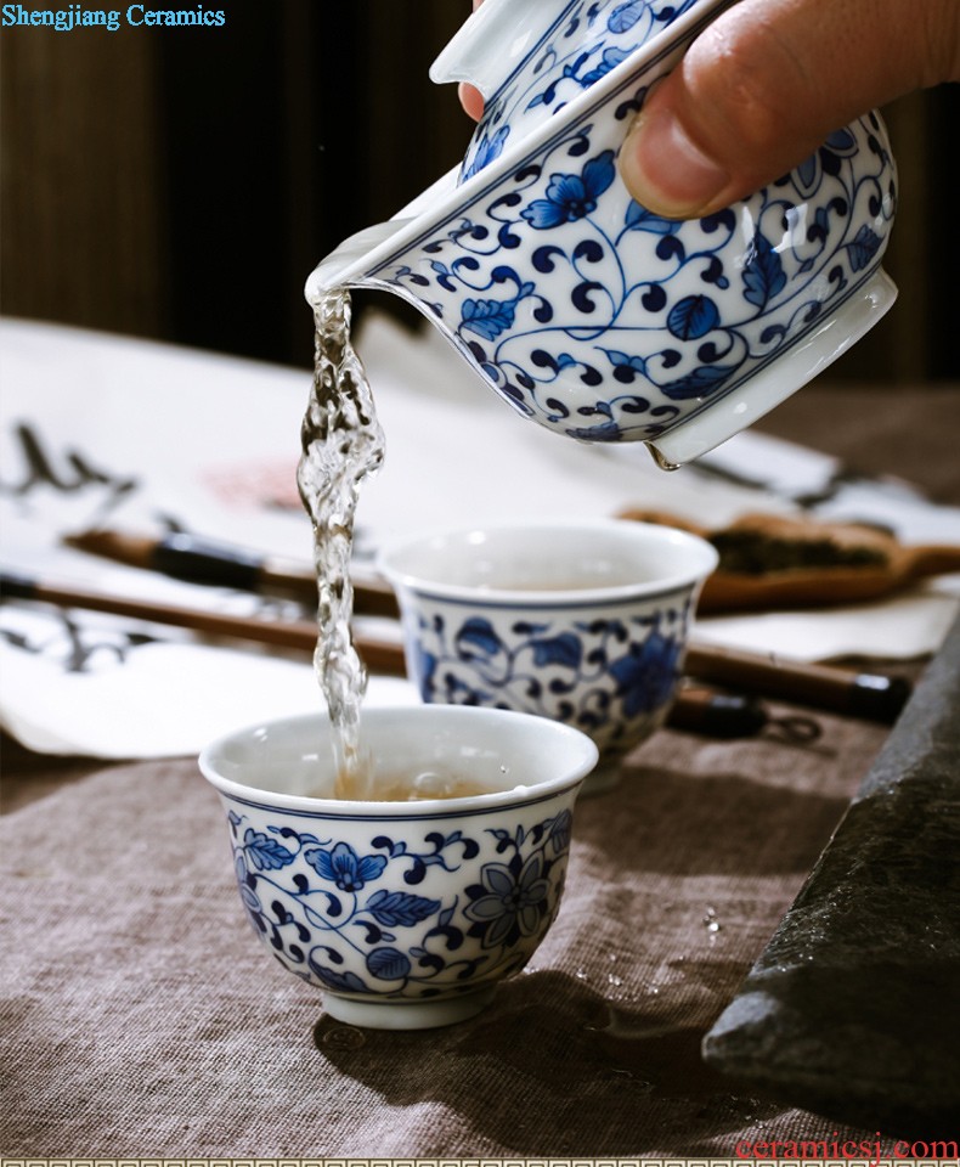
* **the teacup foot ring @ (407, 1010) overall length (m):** 0.027
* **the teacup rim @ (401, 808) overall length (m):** 0.065
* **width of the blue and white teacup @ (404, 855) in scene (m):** 0.055
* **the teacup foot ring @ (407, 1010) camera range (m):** 0.388
